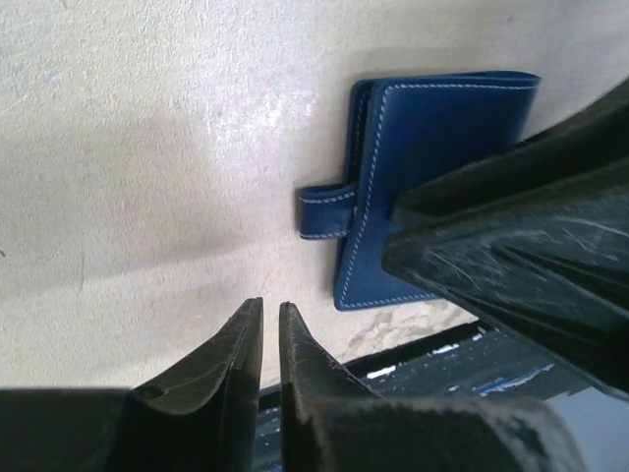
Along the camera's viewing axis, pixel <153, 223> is 14.9 cm out.
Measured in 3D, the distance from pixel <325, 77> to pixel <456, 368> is 21.7 cm.
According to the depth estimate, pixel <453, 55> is 16.2 cm from the camera.
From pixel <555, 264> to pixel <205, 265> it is 12.1 cm.
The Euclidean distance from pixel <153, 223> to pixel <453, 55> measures 12.8 cm.
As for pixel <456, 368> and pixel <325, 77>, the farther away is pixel <456, 368>.
